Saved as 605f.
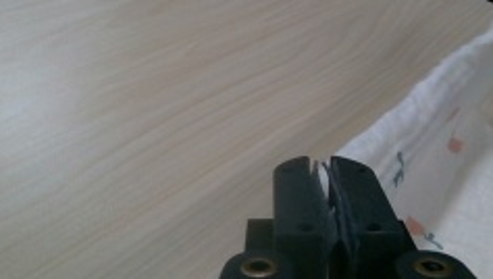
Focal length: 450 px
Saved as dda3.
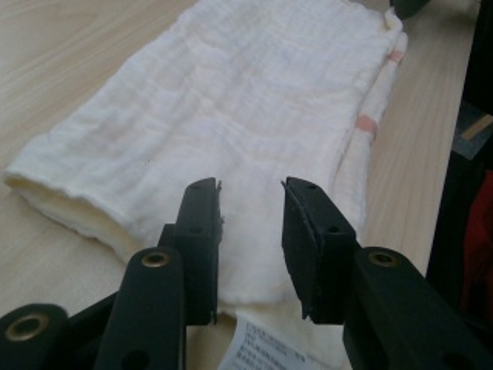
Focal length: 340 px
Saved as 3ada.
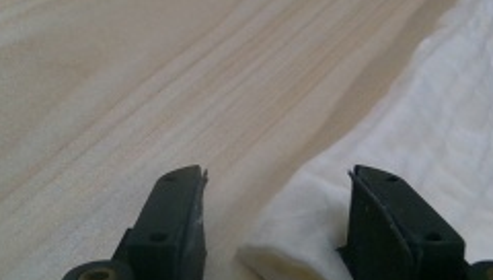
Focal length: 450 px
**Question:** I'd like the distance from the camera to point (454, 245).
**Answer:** 6.8 cm.

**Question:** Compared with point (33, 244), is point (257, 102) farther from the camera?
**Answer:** Yes.

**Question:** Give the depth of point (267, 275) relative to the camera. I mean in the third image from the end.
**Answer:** 6.9 cm.

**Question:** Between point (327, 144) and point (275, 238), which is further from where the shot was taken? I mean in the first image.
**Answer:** Point (327, 144).

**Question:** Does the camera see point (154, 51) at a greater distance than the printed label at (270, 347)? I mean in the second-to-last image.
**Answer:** Yes.

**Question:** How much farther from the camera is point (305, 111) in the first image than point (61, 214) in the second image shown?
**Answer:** 20.3 cm.

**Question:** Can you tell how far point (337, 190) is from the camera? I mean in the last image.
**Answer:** 10.0 cm.

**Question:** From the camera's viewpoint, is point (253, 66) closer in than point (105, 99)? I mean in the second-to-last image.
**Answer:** No.

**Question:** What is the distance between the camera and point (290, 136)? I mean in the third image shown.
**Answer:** 14.0 cm.

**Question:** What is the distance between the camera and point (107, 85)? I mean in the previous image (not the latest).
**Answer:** 16.0 cm.

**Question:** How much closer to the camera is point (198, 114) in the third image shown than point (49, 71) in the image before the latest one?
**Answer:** 3.8 cm.

